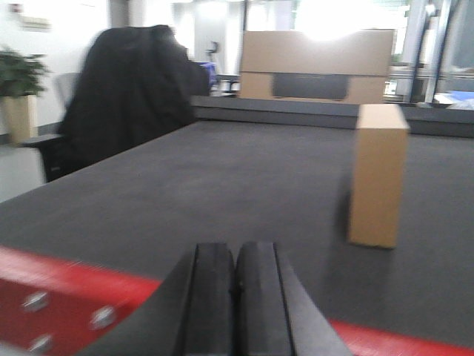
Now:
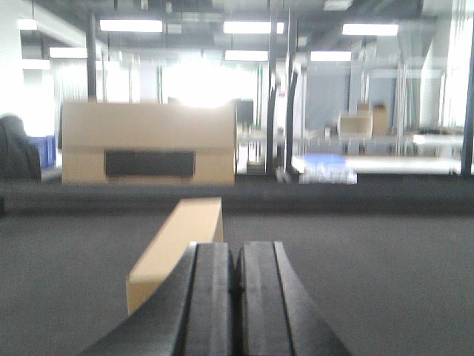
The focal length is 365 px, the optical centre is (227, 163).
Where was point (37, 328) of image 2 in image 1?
[54, 254]
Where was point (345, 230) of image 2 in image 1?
hidden
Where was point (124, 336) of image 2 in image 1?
on the gripper
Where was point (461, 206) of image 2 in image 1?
out of view
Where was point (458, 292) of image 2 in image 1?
out of view
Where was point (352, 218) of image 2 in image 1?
hidden
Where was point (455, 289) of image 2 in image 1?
out of view
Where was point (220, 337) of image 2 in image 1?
on the gripper
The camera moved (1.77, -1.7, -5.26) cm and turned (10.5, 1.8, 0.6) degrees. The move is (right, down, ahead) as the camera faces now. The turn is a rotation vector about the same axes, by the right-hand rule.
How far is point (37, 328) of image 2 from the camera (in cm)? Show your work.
Same point in image 1: (54, 254)
Lens distortion: small
Corrected for the turn = (54, 254) rotated by (-10.5, -1.8, -0.6) degrees = (29, 334)
Parallax in x = 29 - 37 = -8 px, too small to triangulate
Depth by eye ≈ 44.8 cm
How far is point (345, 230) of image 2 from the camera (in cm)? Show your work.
Same point in image 1: hidden, so can't triangulate
Depth by eye ≈ 84.0 cm
